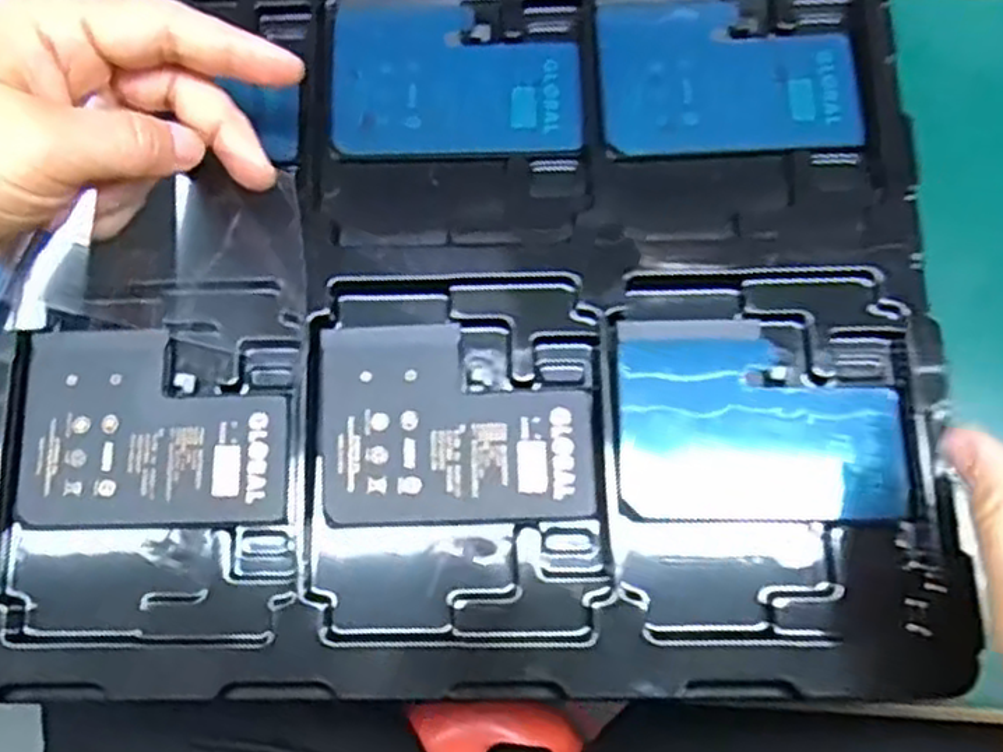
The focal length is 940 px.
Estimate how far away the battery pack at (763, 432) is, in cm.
31.0
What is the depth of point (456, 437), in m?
0.310
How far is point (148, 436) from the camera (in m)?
0.314
